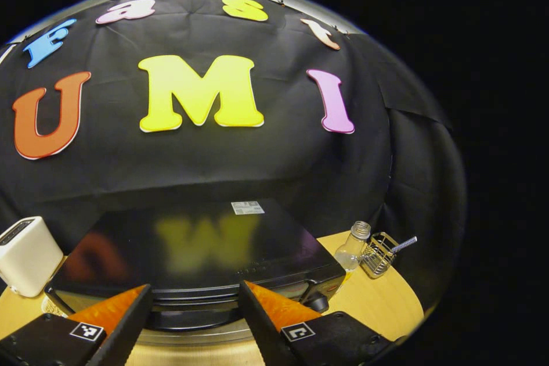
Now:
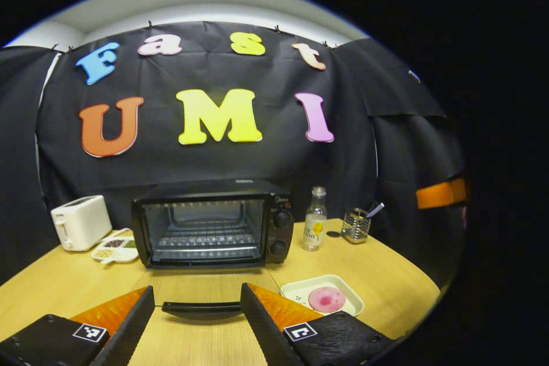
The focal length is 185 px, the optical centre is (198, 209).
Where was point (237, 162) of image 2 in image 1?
[226, 158]
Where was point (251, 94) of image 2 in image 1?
[249, 63]
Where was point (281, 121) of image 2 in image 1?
[290, 102]
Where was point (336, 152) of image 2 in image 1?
[349, 148]
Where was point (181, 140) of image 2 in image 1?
[144, 126]
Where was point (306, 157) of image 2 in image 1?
[321, 152]
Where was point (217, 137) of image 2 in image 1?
[199, 121]
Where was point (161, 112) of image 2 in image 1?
[114, 89]
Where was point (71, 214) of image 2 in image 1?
[2, 259]
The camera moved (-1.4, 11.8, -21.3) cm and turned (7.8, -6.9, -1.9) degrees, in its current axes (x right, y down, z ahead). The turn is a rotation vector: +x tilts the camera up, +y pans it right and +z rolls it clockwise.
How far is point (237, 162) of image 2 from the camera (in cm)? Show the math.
In image 1: (226, 158)
Lens distortion: too large to triangulate
Depth ≈ 65.7 cm
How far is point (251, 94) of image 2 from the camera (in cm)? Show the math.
In image 1: (249, 63)
Lens distortion: too large to triangulate
Depth ≈ 59.5 cm
